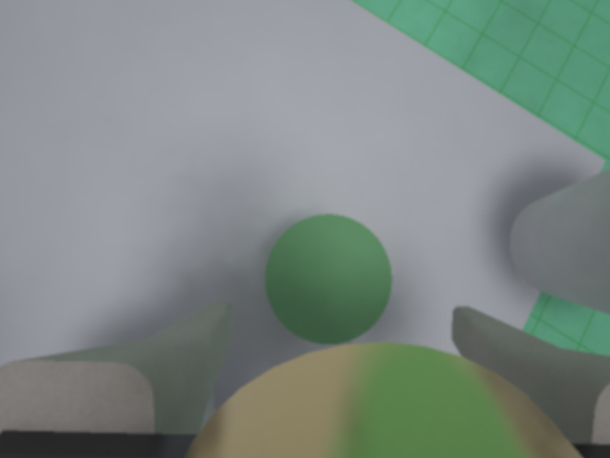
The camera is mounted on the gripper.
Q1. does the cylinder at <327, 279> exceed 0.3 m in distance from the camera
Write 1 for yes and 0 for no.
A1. 0

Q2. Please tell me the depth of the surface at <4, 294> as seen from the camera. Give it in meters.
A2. 0.204 m

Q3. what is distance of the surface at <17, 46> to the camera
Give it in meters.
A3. 0.211 m

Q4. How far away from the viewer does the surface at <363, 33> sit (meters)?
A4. 0.226 m

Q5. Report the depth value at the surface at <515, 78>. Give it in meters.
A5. 0.231 m

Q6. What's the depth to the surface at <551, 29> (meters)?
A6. 0.235 m

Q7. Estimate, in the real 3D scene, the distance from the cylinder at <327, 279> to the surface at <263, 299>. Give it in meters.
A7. 0.045 m

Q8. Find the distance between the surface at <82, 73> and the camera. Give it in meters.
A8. 0.213 m

